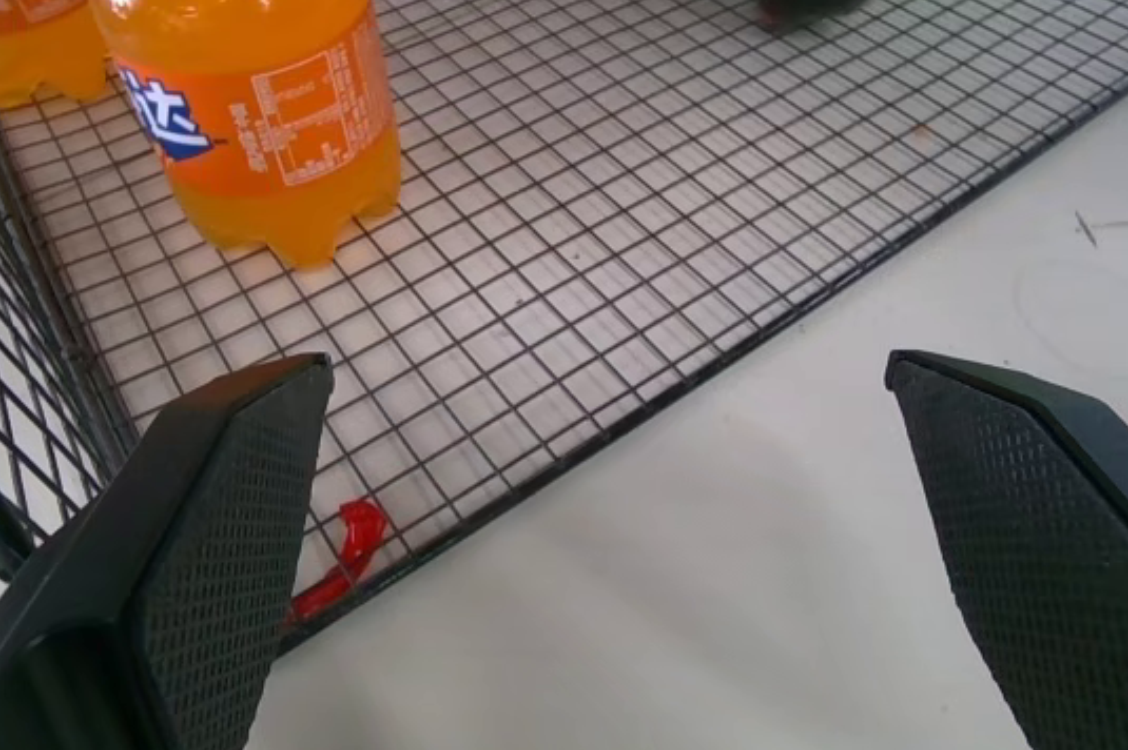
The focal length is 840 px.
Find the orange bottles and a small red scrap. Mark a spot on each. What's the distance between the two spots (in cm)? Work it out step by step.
Orange bottles: at (254, 32), depth ~ 17.7 cm
Small red scrap: at (344, 548), depth ~ 17.8 cm
Gap in the image plane ~ 11.2 cm
Depth gap = 17.8 - 17.7 = 0.1 cm
Distance = sqrt(gap in the image plane**2 + depth gap**2) = sqrt(11.2**2 + 0.1**2) = 11.2 cm
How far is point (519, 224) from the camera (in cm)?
24.4
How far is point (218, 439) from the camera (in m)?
0.075
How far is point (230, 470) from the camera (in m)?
0.075
